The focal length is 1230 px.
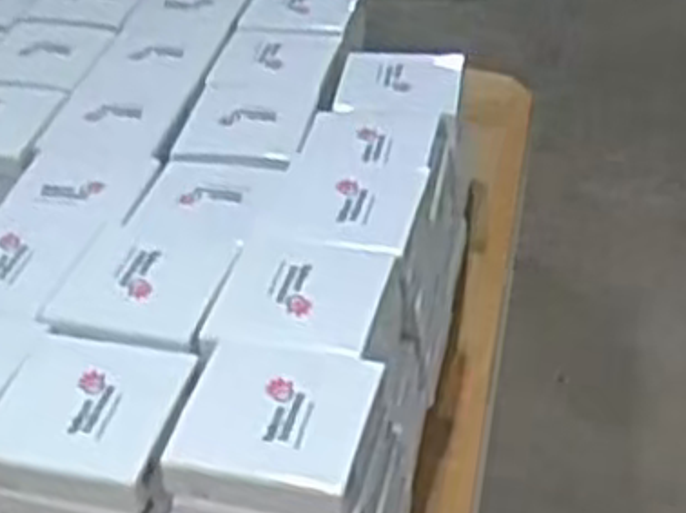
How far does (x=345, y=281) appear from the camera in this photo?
65.6 centimetres

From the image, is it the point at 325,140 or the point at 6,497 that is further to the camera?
the point at 325,140

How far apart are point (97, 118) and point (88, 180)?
9.6 cm

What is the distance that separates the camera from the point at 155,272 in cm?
66.0

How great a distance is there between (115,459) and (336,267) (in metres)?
0.171

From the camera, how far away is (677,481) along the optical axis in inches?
65.66

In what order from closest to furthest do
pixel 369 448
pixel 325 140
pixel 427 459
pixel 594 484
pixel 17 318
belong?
pixel 369 448
pixel 17 318
pixel 427 459
pixel 325 140
pixel 594 484

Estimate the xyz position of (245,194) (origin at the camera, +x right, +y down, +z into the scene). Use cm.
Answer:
(-6.0, -3.8, 75.8)

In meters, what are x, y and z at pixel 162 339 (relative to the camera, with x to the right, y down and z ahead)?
(-0.092, 0.042, 0.627)

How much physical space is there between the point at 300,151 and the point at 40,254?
0.613 ft

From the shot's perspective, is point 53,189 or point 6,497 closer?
point 6,497

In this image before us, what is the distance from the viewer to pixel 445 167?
826 mm

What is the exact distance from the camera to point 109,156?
0.790 meters

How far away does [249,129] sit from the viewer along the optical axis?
81.3 cm

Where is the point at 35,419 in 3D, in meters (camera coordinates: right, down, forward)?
(-0.145, 0.077, 0.582)

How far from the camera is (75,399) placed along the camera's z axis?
592 millimetres

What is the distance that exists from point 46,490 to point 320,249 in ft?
0.653

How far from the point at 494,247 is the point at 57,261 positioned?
0.346 meters

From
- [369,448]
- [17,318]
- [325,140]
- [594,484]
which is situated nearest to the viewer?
[369,448]

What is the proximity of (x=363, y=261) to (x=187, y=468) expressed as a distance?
0.166 meters

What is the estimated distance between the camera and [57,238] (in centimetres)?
70.2

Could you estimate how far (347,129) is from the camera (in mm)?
815
